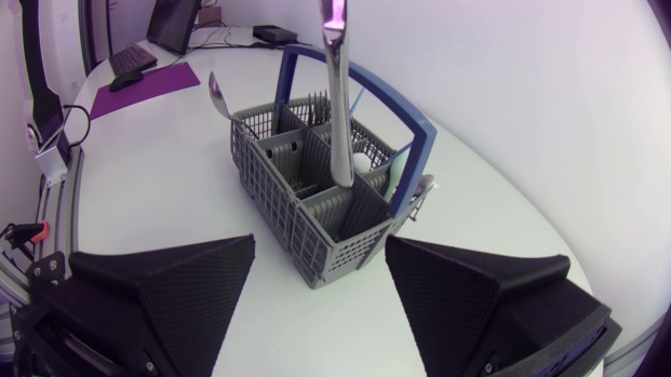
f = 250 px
[request] Along the viewing direction, how far away is pixel <238, 139>, in mm? Just the number.
[reply] 286
[request] Roughly how far is pixel <160, 144> from pixel <166, 51> in the actual scene, in mm? Just the number.
[reply] 726
[request] What's the length of the vector from pixel <269, 54> to pixel <501, 86>, in mm? Just the number.
[reply] 802
